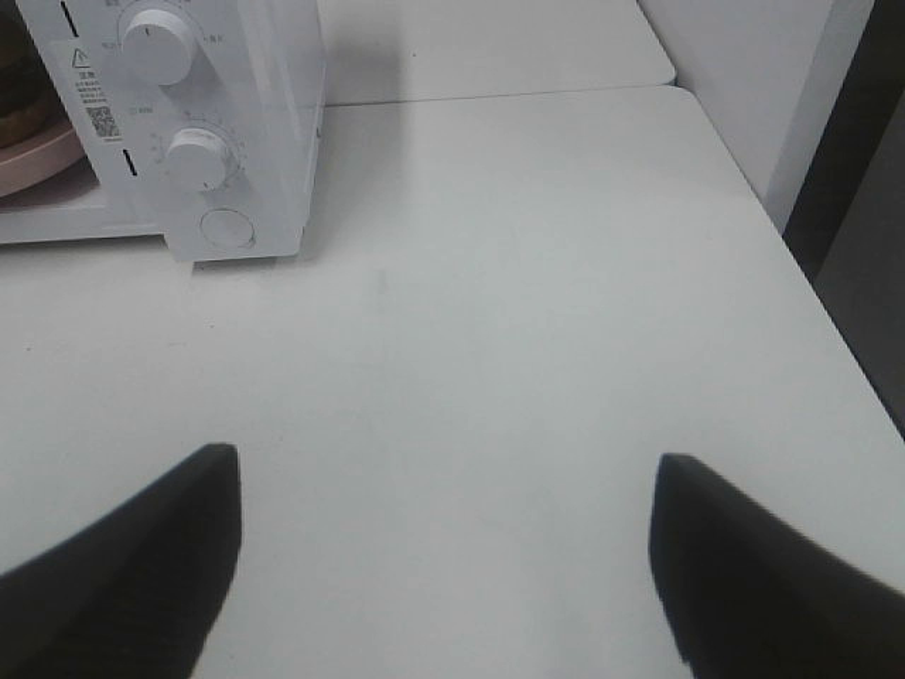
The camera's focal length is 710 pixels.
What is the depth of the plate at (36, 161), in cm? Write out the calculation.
Actual size ≈ 3.0 cm
Edge pixels: (26, 141), (45, 180)
Apparent size = √((45 − 26)² + (180 − 141)²) = 43 px
Depth = focal length × actual size / apparent size = 710 × 3.0 / 43 = 49.5 cm
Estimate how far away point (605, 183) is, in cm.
59.2
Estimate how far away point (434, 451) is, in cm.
41.6
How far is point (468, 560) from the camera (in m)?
0.37
